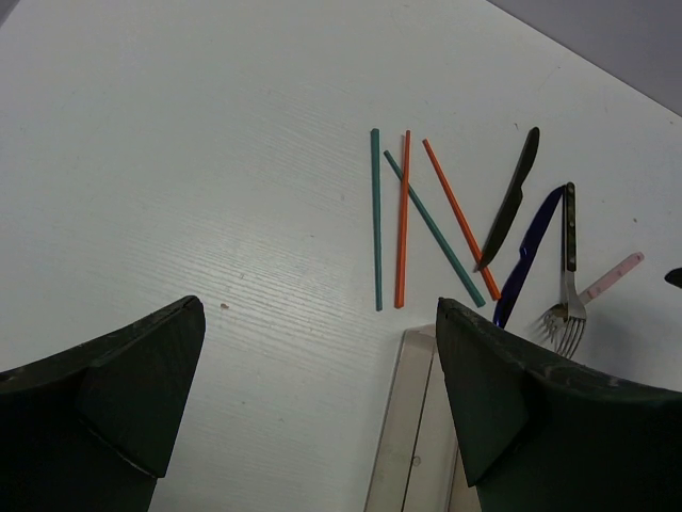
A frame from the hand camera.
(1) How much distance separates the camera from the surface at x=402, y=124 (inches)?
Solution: approximately 17.8 inches
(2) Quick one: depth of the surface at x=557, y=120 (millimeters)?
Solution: approximately 535 millimeters
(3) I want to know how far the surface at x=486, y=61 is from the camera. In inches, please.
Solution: approximately 20.4 inches
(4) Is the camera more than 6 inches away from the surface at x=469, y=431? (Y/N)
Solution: N
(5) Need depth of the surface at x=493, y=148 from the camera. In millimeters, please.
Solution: approximately 487 millimeters
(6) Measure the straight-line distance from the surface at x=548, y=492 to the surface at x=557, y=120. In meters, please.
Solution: approximately 0.570 meters
